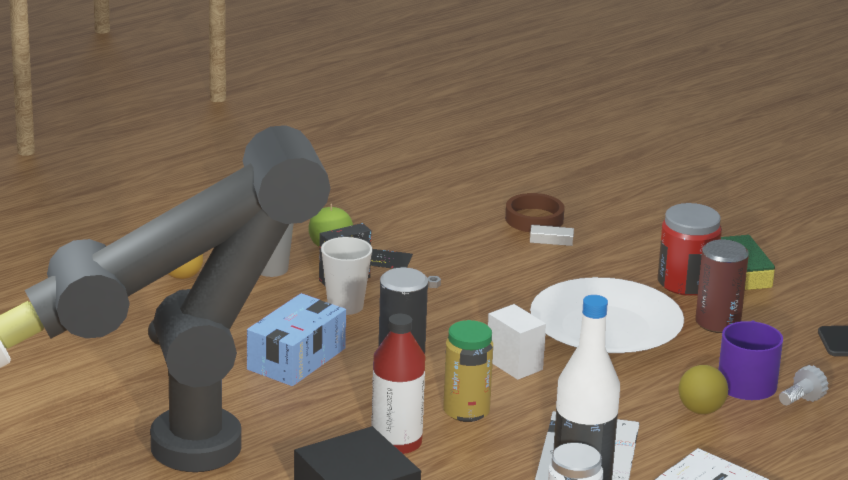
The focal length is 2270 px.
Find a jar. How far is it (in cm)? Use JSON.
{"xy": [575, 463], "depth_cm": 268.2}
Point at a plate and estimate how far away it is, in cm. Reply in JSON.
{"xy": [626, 317], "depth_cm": 329.7}
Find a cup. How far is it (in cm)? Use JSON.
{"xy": [346, 272], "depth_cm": 324.3}
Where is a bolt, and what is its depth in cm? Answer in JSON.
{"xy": [806, 386], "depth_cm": 308.8}
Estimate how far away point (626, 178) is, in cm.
372.2
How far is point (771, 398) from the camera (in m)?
3.116
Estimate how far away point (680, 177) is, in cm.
373.2
